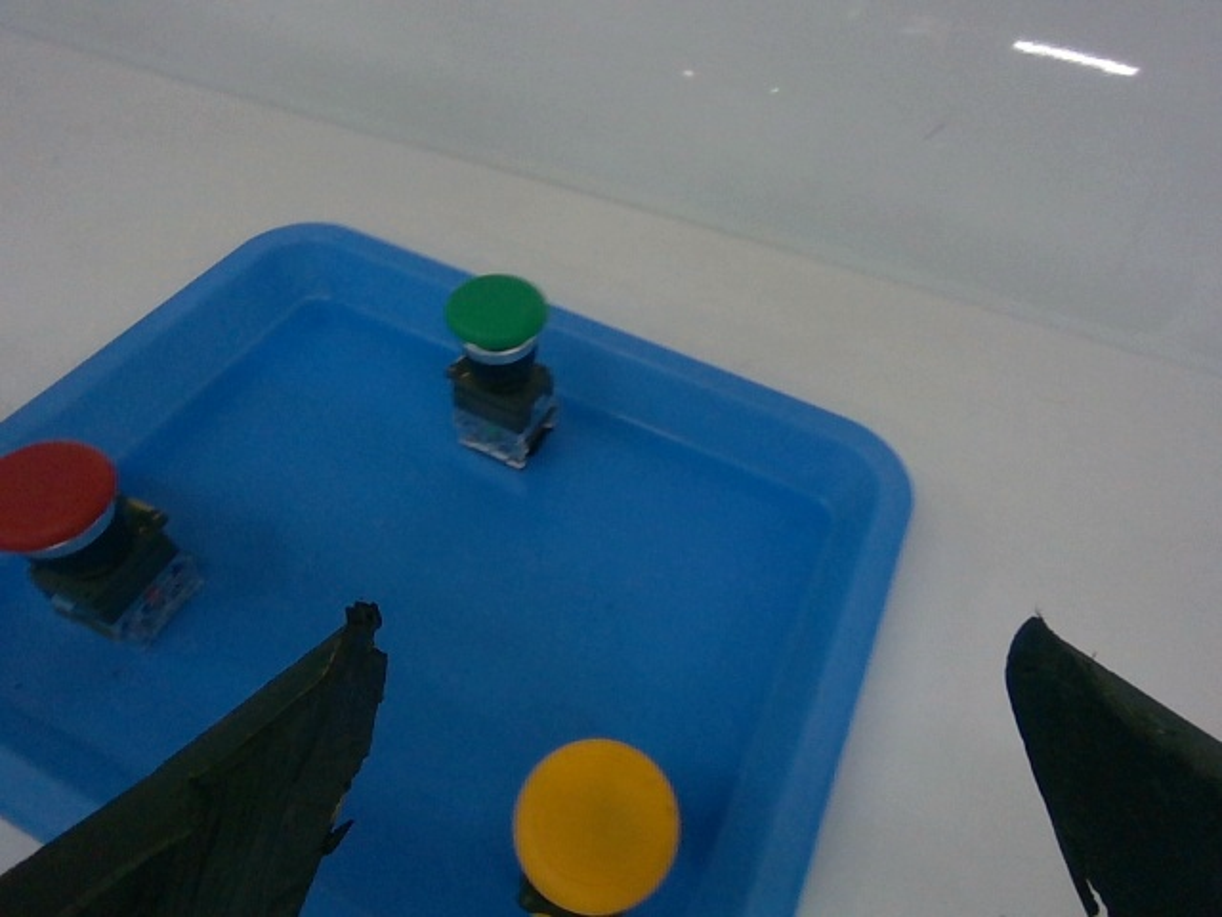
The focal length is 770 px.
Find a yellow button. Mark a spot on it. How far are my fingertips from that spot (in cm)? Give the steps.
Where the fingertips would meet: pixel (695, 654), depth ≈ 10.1 cm
Yellow button: pixel (594, 826), depth ≈ 17.7 cm
Forward = object depth - fingertip depth = 17.7 - 10.1 = 7.6 cm
Right of the fingertips ≈ -1.6 cm
Down from the fingertips ≈ 5.7 cm
Total distance = √(forward² + right² + down²) = √(7.6² + (-1.6)² + 5.7²) = 9.6 cm
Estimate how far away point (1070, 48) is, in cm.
37.0
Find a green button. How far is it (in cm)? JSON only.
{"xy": [495, 314], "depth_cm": 27.9}
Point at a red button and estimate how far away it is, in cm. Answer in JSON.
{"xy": [56, 499], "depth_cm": 22.2}
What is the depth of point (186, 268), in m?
0.400
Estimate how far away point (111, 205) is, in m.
0.429
